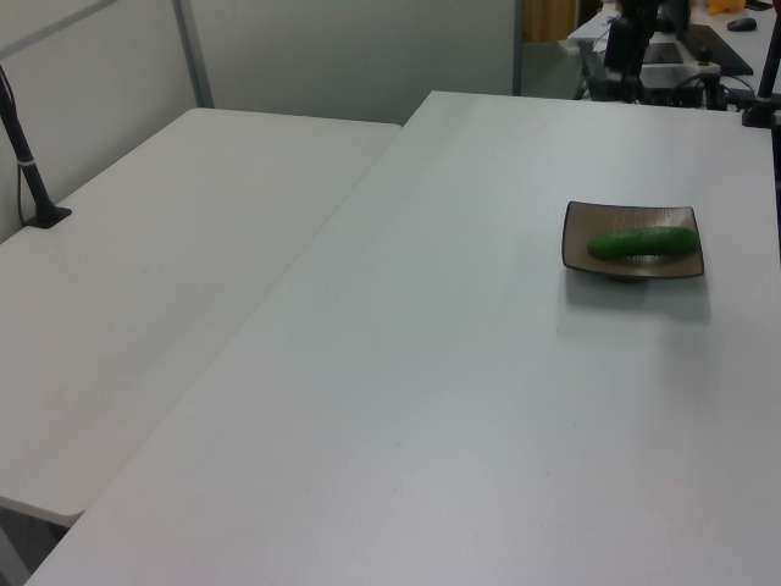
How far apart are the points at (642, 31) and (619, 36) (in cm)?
4.9
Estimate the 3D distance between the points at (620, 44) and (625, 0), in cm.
5.6
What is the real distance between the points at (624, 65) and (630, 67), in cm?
12.2
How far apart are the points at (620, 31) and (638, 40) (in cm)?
4.4
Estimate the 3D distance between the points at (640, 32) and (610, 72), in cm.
5.9
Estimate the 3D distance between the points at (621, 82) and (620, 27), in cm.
7.7
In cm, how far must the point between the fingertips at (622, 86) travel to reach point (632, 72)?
4.4
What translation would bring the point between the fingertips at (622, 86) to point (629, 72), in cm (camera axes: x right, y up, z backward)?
1.8, 2.7, -3.0
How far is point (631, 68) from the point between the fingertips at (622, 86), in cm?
4.5
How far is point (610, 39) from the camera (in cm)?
92.4
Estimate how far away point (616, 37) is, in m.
0.920
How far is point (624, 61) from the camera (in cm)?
92.8
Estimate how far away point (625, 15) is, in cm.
93.1
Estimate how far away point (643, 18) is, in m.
0.957
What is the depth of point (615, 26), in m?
0.915
